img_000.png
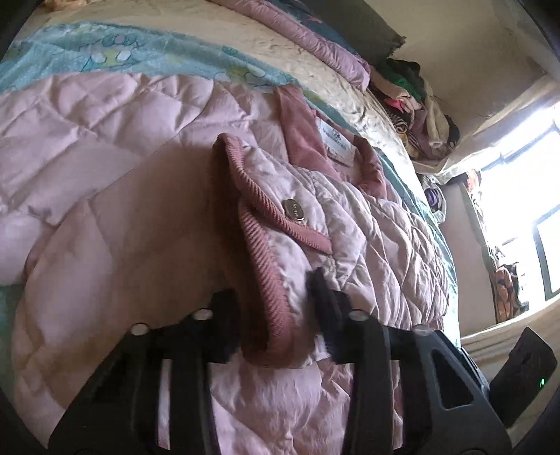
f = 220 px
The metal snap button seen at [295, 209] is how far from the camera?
Roughly 0.124 metres
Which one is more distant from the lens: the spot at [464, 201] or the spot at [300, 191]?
The spot at [464, 201]
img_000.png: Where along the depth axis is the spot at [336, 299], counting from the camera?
Roughly 0.090 metres
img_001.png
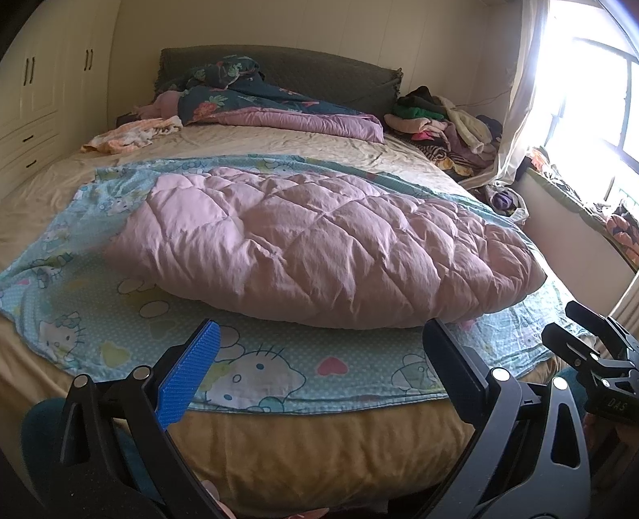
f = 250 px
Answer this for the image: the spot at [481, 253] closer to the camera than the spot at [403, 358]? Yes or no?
No
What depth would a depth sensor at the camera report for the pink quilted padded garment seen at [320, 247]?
Roughly 0.225 metres
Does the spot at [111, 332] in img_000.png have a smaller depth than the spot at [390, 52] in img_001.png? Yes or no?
Yes
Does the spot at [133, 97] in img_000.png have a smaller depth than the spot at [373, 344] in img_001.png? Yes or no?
Yes
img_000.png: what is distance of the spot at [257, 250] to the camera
Roughly 0.097 metres
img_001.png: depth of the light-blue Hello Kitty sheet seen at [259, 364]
Roughly 0.225 metres
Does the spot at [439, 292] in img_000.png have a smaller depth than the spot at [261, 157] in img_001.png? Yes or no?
Yes
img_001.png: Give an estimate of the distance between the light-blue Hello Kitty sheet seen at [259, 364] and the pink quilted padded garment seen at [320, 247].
Roughly 0.130 metres
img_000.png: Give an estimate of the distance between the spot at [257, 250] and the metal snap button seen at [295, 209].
Roughly 0.039 metres
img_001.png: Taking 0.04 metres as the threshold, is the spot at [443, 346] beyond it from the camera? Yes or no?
Yes
